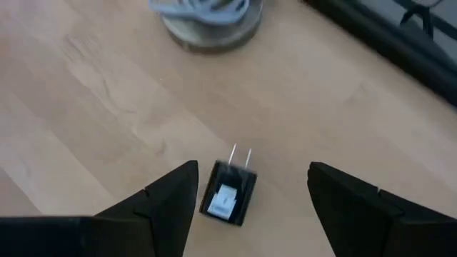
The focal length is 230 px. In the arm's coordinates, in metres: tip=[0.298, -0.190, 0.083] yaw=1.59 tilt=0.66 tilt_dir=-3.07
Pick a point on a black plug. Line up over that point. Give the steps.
Black plug: pixel (228, 194)
Going straight down, the gripper lands at: (249, 178)
Error right in the image ≈ -0.013 m
Error up in the image ≈ -0.011 m
Image right, in the arm's axes = (cos(yaw), sin(yaw)) = (cos(1.59), sin(1.59)) = (-0.019, 1.000)
Image up, in the arm's axes = (-sin(yaw), cos(yaw)) = (-1.000, -0.019)
Move = error right × image right + error up × image up = -0.013 × (-0.019, 1.000) + (-0.011) × (-1.000, -0.019) = (0.011, -0.013) m
Target = tip + move = (0.298, -0.190) + (0.011, -0.013) = (0.309, -0.203) m
Length of the move = √(0.011² + (-0.013)²) = 0.017 m
Lined up before moving (within 0.02 m)? 0.017 < 0.02, so yes
